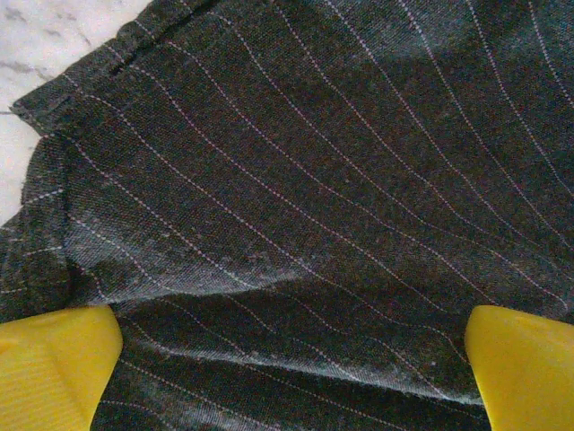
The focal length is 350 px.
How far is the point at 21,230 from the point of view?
8.2 cm

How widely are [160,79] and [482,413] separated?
5.63 inches

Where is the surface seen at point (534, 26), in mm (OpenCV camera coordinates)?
(80, -61, 112)

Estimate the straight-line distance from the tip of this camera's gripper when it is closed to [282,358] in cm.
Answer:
1.3

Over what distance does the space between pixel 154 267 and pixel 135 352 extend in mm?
26

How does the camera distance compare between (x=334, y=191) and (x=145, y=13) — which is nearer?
(x=145, y=13)

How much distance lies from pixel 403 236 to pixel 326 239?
2.7 cm

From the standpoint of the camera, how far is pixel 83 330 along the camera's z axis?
0.269 feet

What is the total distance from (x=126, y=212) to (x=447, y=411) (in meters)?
0.115

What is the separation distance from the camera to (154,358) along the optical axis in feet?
0.320

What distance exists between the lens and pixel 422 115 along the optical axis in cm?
11.0

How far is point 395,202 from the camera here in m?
0.112

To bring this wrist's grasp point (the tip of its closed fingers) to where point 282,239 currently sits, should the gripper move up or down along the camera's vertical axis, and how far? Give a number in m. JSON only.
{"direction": "up", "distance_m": 0.022}

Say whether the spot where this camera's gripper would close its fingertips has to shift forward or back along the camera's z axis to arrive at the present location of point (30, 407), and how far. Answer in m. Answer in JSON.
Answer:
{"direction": "back", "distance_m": 0.029}

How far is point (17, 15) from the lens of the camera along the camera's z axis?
0.259ft

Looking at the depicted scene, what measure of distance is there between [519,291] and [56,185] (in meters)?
0.140

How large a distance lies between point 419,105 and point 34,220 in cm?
11.0

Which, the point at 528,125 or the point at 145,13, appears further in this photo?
the point at 528,125

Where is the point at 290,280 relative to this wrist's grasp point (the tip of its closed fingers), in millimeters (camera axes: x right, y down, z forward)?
(0, -10, 8)

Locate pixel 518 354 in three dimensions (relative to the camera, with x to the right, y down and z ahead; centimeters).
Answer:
(5.0, 3.0, 7.4)

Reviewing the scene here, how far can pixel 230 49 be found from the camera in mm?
92

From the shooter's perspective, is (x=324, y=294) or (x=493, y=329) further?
(x=324, y=294)

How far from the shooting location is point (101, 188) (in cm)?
8.7

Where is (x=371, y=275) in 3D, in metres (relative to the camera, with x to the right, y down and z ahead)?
(0.026, 0.019, 0.108)

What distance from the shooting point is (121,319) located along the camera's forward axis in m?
0.096
